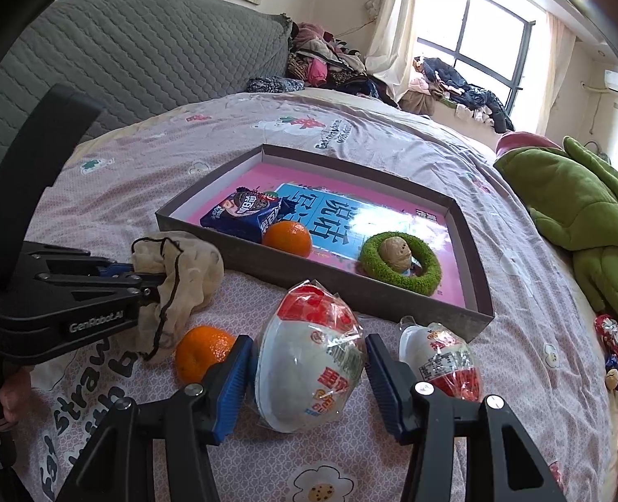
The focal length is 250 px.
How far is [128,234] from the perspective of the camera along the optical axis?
0.691 ft

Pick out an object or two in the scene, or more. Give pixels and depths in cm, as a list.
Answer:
- big egg (312, 357): 8.9 cm
- pink bedsheet (155, 160): 34.4 cm
- tray (472, 251): 23.0 cm

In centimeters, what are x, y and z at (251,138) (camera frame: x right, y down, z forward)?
(-11.1, -22.1, 44.8)

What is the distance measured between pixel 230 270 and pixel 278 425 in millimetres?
134

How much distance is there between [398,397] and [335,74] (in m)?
2.03

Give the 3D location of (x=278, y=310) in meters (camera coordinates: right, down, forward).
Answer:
(-0.013, 0.025, 0.104)

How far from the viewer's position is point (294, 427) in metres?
0.09

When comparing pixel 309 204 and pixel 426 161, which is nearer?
pixel 309 204

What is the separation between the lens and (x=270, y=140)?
44.8cm

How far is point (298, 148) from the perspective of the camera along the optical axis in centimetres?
43.7

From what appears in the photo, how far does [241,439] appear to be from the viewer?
10.2 centimetres

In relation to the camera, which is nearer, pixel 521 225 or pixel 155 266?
pixel 155 266

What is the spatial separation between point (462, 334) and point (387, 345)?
7.1 cm

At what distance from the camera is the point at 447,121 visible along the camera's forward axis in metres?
2.15

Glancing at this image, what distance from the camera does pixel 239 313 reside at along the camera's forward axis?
16.3cm

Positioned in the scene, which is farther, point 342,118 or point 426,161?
point 342,118

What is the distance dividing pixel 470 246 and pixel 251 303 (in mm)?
234

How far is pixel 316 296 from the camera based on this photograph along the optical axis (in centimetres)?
11.1
